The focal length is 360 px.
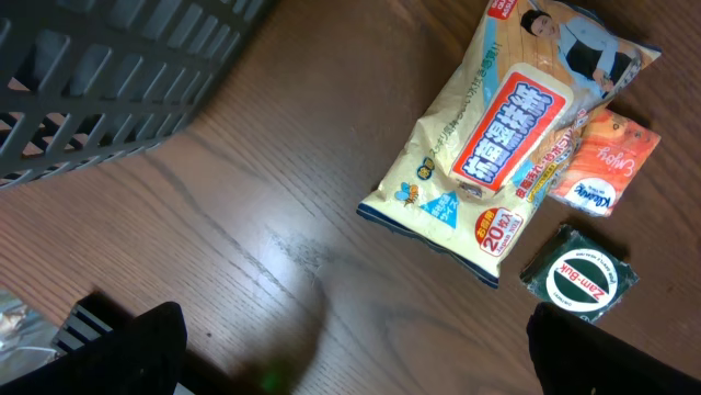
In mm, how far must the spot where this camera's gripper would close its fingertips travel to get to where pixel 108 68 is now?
164

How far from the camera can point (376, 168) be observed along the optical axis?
31.4 cm

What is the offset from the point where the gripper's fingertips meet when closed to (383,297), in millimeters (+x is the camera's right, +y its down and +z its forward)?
(30, 59, 239)

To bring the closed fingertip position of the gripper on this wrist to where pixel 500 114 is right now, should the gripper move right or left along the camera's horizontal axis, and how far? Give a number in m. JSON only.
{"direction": "right", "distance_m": 0.107}

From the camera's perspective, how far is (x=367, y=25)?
11.57 inches

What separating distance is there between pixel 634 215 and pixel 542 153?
0.118 metres

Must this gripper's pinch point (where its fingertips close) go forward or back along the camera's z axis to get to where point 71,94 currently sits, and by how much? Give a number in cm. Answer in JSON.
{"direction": "forward", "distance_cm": 6.5}

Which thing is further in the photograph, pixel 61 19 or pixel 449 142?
pixel 449 142

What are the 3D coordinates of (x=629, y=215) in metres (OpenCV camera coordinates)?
(0.236, 0.015, 0.301)

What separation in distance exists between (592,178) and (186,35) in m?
0.294

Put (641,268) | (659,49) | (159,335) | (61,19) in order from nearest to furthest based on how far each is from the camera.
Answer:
(159,335) < (61,19) < (659,49) < (641,268)

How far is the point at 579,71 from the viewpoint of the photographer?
23.8 centimetres

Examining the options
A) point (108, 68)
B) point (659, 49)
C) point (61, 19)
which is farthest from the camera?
point (659, 49)

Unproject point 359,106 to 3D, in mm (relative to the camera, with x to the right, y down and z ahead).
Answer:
(6, -78, 306)

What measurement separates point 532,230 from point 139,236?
0.369m

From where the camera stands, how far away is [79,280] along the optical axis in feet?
1.185

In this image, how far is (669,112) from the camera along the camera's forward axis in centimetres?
28.5

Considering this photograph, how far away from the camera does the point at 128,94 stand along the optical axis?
0.193 m

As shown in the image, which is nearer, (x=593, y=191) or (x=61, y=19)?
(x=61, y=19)

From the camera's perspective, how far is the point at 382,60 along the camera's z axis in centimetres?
29.8

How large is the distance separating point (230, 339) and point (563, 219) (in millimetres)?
334

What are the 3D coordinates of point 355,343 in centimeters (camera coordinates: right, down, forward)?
(0.2, 14.1, 34.5)

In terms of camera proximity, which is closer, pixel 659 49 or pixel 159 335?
pixel 159 335

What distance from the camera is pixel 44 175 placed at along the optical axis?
0.186 metres

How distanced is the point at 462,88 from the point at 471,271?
5.93 inches

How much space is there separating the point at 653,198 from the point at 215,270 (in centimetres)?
39.7

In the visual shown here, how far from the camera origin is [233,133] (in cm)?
31.9
